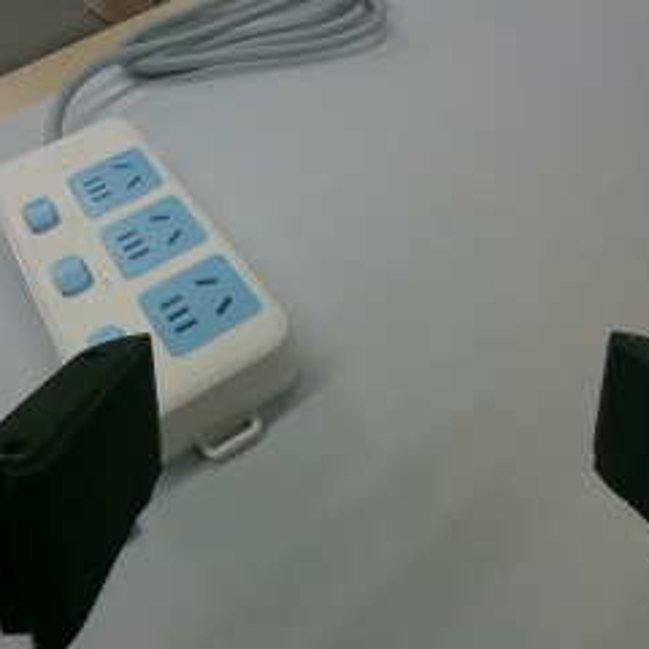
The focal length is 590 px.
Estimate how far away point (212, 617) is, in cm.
17.0
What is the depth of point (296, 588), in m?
0.173
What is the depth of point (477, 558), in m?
0.173
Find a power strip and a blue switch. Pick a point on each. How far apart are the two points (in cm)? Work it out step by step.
Power strip: pixel (131, 263), depth ≈ 21.8 cm
Blue switch: pixel (71, 274), depth ≈ 21.5 cm
Difference across the image ≈ 2.2 cm
Depth difference = 21.8 − 21.5 = 0.3 cm
Straight-line distance = √(difference across the image² + depth difference²) = √(2.2² + 0.3²) = 2.2 cm
